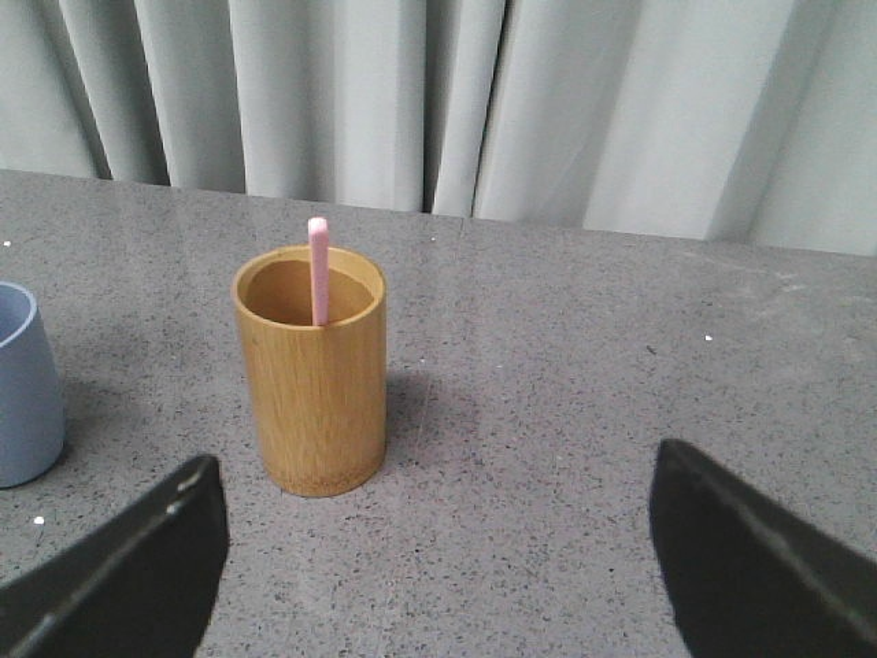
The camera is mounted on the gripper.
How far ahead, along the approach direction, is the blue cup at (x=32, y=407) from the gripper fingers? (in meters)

0.236 meters

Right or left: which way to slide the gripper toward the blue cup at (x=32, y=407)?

Left

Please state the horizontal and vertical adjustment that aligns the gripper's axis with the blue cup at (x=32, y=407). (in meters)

Left: 0.228 meters, down: 0.111 meters

